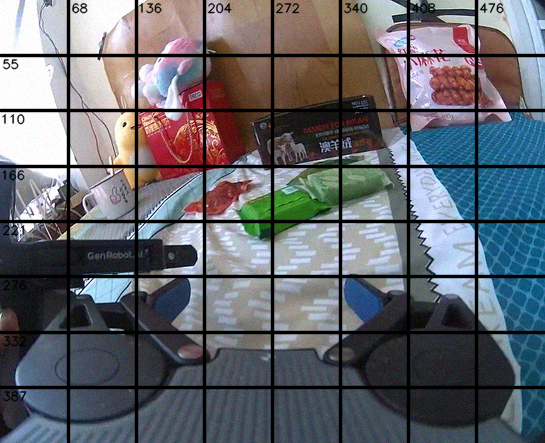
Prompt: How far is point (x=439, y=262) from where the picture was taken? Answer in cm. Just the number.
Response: 12.8

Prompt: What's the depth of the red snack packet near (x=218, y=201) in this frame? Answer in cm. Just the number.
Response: 31.8

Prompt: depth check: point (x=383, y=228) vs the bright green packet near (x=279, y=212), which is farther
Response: bright green packet near (x=279, y=212)

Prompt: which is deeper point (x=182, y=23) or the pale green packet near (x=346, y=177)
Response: point (x=182, y=23)

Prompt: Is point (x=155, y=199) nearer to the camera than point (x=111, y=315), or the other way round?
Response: point (x=111, y=315)

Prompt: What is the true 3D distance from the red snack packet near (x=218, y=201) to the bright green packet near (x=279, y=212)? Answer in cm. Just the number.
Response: 12.8

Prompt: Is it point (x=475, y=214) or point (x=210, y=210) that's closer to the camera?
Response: point (x=475, y=214)

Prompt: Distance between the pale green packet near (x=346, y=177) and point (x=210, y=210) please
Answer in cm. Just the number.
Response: 16.6

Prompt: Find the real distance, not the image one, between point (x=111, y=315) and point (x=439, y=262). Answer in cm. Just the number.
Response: 16.8

